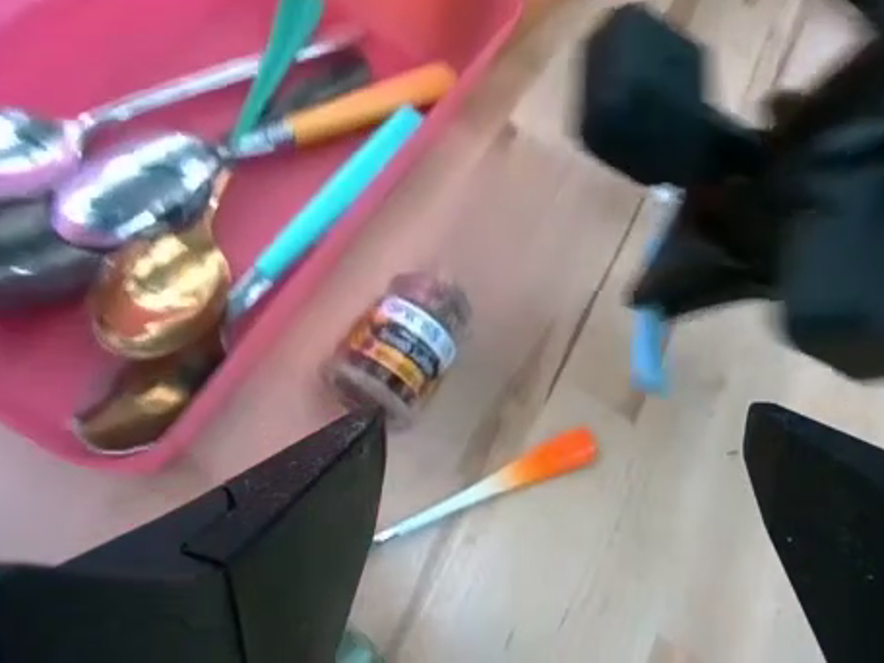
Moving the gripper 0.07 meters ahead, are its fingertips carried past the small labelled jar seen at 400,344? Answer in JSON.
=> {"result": false}
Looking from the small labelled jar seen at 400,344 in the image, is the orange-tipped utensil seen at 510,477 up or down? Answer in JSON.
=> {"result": "down"}
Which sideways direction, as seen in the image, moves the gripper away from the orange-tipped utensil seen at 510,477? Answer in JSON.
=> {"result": "right"}
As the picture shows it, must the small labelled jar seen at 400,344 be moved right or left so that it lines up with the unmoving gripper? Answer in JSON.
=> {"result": "right"}
